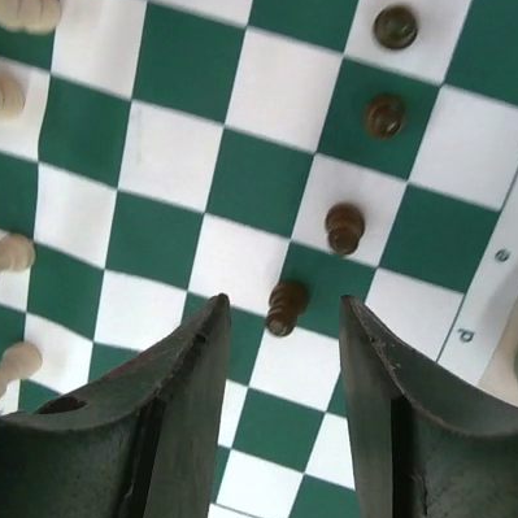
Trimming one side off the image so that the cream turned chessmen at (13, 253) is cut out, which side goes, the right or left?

left

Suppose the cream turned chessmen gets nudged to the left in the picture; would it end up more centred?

no

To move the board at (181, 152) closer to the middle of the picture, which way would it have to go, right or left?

right

